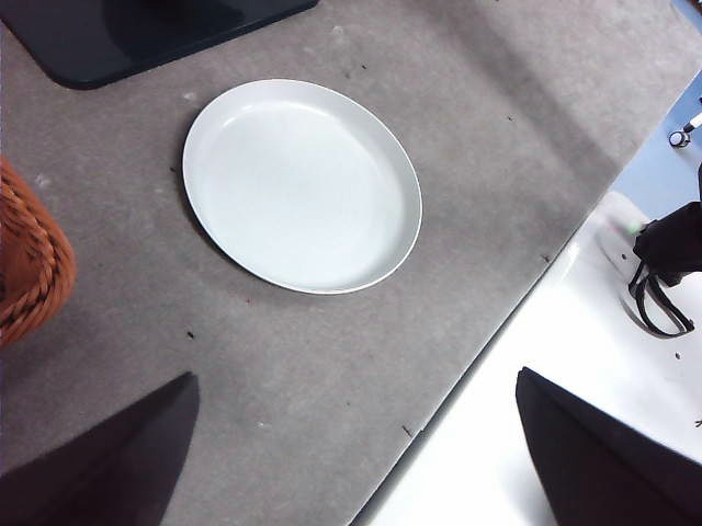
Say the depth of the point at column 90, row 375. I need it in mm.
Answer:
Approx. 287 millimetres
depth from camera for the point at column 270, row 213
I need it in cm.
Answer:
Approx. 37.1 centimetres
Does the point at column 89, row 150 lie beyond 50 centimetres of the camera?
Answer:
No
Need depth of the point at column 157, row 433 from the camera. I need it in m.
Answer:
Approx. 0.100 metres
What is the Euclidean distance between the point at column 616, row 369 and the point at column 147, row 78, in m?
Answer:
Approx. 0.460 metres
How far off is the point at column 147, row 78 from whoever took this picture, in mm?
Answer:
Approx. 381 millimetres
